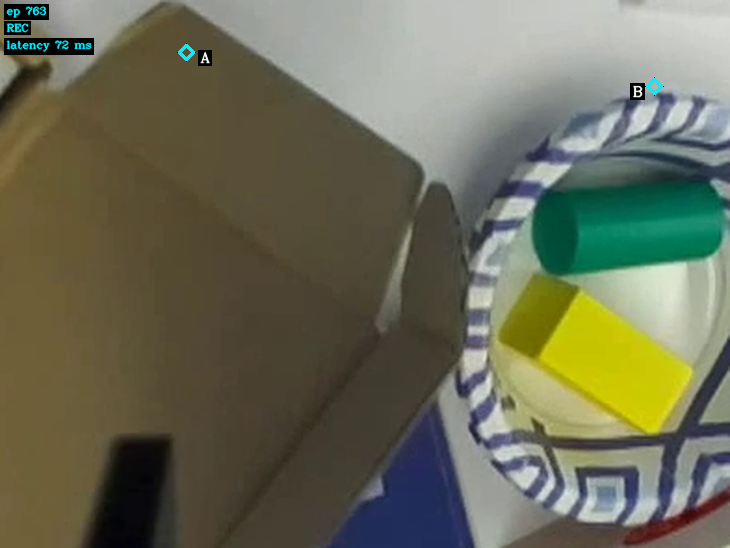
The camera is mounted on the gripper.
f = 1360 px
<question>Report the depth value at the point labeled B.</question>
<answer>50.8 centimetres</answer>
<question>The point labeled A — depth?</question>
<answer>40.6 centimetres</answer>
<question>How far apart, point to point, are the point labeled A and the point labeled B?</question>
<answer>18.8 centimetres</answer>
